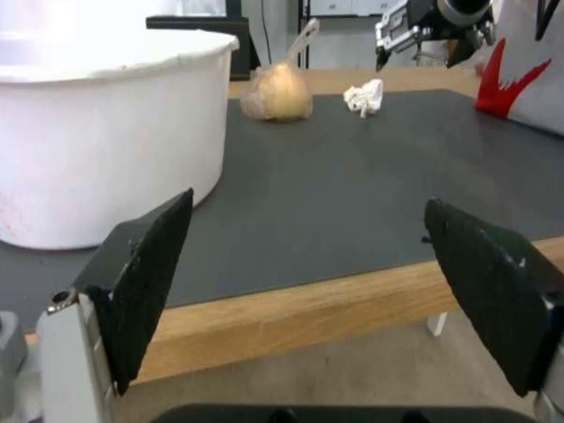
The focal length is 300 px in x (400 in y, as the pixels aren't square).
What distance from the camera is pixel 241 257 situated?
202 millimetres

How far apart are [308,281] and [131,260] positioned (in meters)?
0.117

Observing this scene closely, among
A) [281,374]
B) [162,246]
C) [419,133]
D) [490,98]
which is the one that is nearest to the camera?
[162,246]

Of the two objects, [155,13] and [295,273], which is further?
[155,13]

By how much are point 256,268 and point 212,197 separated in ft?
0.292

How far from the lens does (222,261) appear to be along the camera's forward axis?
0.652 feet

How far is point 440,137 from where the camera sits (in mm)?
384

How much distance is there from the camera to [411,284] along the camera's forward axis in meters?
0.184

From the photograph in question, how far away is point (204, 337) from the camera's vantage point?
0.160m

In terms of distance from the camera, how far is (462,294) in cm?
10.2

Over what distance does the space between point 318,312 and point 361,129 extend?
27.9cm

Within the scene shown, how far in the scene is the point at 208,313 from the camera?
167 mm

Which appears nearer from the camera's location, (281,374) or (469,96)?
(469,96)

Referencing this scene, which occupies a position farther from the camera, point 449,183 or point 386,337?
point 386,337

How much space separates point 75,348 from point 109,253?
26 mm

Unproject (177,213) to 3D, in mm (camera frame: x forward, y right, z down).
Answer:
(114, -39, 1)

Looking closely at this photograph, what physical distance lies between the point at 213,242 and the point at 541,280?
18.0 centimetres

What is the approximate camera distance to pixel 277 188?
27.9 centimetres

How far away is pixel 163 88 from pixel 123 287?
126 mm

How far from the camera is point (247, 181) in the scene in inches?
11.41

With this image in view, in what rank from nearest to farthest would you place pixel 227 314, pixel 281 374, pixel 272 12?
pixel 227 314 → pixel 281 374 → pixel 272 12

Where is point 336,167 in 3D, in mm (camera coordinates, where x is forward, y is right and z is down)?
(312, 56, -34)

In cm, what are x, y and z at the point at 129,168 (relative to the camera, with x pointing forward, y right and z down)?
(18.7, -9.5, -2.0)
